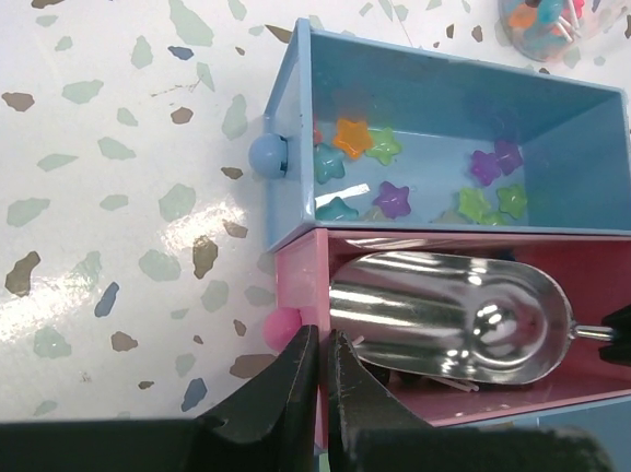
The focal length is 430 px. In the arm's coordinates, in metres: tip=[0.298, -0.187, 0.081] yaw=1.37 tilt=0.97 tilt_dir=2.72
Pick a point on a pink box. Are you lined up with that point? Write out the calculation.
Pink box: pixel (598, 270)
Spot straight below the gripper: (286, 326)
Gap right in the image ≈ 0.156 m
Gap up in the image ≈ 0.030 m
Image right, in the arm's axes = (cos(yaw), sin(yaw)) = (cos(1.37), sin(1.37)) = (0.199, 0.980)
Image up, in the arm's axes = (-sin(yaw), cos(yaw)) = (-0.980, 0.199)
Move = gap right × image right + gap up × image up = 0.156 × (0.199, 0.980) + 0.030 × (-0.980, 0.199) = (0.002, 0.159) m
New position = tip + move = (0.298, -0.187) + (0.002, 0.159) = (0.300, -0.028) m
Distance to move = √(0.002² + 0.159²) = 0.159 m
Lined up (within 0.02 m)? 0.159 ≥ 0.02, so no
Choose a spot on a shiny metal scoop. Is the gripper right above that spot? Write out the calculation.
Shiny metal scoop: pixel (429, 314)
Spot straight below the gripper: (286, 326)
Gap right in the image ≈ 0.056 m
Gap up in the image ≈ 0.007 m
Image right, in the arm's axes = (cos(yaw), sin(yaw)) = (cos(1.37), sin(1.37)) = (0.199, 0.980)
Image up, in the arm's axes = (-sin(yaw), cos(yaw)) = (-0.980, 0.199)
Move = gap right × image right + gap up × image up = 0.056 × (0.199, 0.980) + 0.007 × (-0.980, 0.199) = (0.004, 0.056) m
New position = tip + move = (0.298, -0.187) + (0.004, 0.056) = (0.302, -0.131) m
Distance to move = √(0.004² + 0.056²) = 0.056 m
Lined up (within 0.02 m)? 0.056 ≥ 0.02, so no
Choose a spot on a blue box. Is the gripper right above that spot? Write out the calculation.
Blue box: pixel (447, 106)
Spot straight below the gripper: (286, 326)
Gap right in the image ≈ 0.075 m
Gap up in the image ≈ 0.113 m
Image right, in the arm's axes = (cos(yaw), sin(yaw)) = (cos(1.37), sin(1.37)) = (0.199, 0.980)
Image up, in the arm's axes = (-sin(yaw), cos(yaw)) = (-0.980, 0.199)
Move = gap right × image right + gap up × image up = 0.075 × (0.199, 0.980) + 0.113 × (-0.980, 0.199) = (-0.096, 0.096) m
New position = tip + move = (0.298, -0.187) + (-0.096, 0.096) = (0.202, -0.091) m
Distance to move = √((-0.096)² + 0.096²) = 0.136 m
Lined up (within 0.02 m)? 0.136 ≥ 0.02, so no
